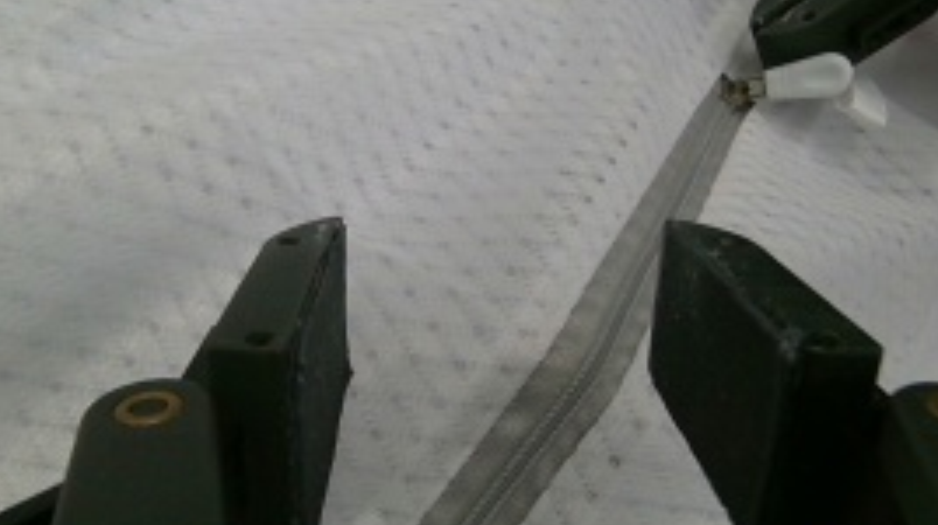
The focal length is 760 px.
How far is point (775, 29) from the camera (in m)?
0.189
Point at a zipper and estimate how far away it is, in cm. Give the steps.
Position in the image: (561, 393)
Edges: (520, 388), (583, 432)
Apparent span = sqrt((583 - 520)**2 + (432 - 388)**2) = 77 px
Actual span ~ 1.4 cm
Depth = focal length * actual span / apparent span = 760 * 1.4 / 77 = 13.8 cm
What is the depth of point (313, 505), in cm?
8.5
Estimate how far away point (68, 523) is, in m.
0.058
